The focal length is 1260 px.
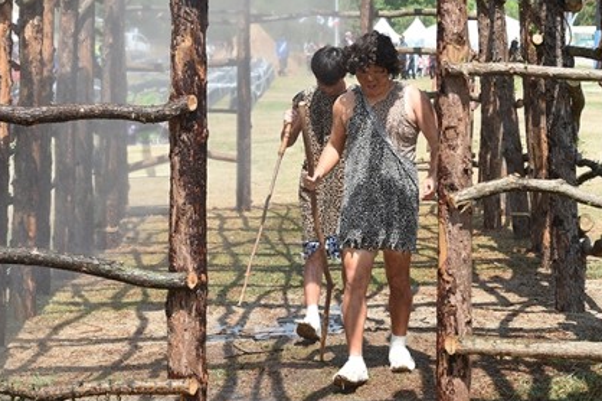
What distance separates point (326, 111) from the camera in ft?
27.0

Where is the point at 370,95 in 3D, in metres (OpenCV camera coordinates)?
(0.39, -0.58, 6.98)

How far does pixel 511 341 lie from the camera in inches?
217

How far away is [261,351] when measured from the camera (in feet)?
26.6

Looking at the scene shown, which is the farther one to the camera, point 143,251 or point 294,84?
point 294,84

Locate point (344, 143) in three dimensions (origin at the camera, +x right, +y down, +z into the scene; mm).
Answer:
(247, -321, 7116)

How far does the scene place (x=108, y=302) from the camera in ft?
33.0

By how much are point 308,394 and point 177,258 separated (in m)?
1.73

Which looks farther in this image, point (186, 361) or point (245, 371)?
point (245, 371)

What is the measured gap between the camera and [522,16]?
11.1m

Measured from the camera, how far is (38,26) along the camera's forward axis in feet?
31.2

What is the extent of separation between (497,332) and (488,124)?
5074mm

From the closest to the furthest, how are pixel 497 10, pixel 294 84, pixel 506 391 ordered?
pixel 506 391, pixel 497 10, pixel 294 84

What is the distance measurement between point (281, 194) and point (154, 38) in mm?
2904

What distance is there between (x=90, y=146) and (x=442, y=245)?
24.4 ft

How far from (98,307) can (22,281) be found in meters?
0.70

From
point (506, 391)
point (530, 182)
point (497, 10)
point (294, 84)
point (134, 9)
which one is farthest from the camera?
point (294, 84)

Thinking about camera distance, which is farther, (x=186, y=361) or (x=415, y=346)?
(x=415, y=346)

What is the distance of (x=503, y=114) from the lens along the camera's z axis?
38.8 feet

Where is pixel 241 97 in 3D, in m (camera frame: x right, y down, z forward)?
(-0.76, -1.32, 16.15)

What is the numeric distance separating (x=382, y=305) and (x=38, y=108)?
4711 millimetres

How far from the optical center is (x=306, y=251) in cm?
831

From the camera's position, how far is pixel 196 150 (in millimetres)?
5508
